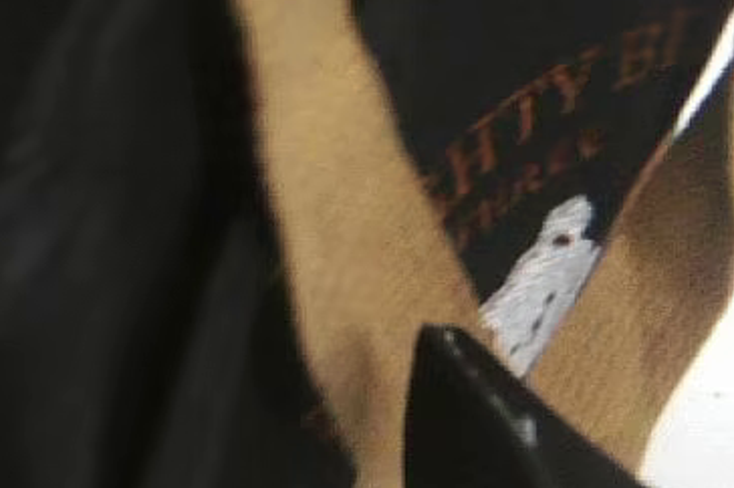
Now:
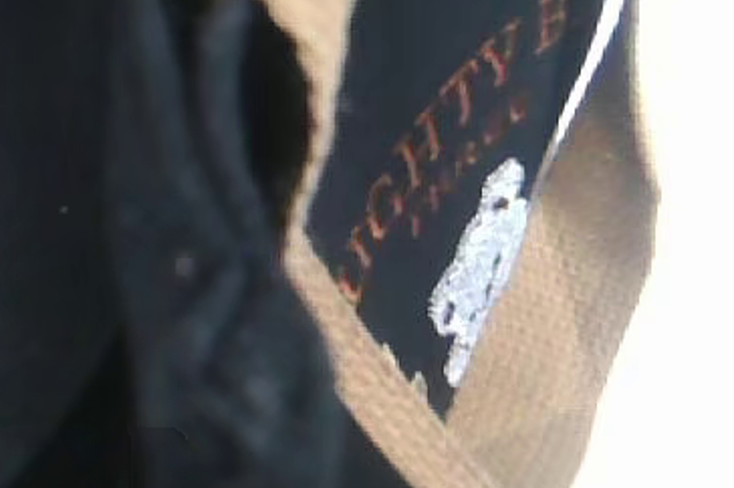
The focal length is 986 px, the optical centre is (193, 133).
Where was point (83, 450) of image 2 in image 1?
on the gripper
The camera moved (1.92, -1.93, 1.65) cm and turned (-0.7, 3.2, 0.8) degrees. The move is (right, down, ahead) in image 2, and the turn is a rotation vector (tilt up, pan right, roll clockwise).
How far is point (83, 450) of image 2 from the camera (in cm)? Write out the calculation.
In image 1: it moves with the camera, so can't triangulate
Depth ≈ 8.7 cm
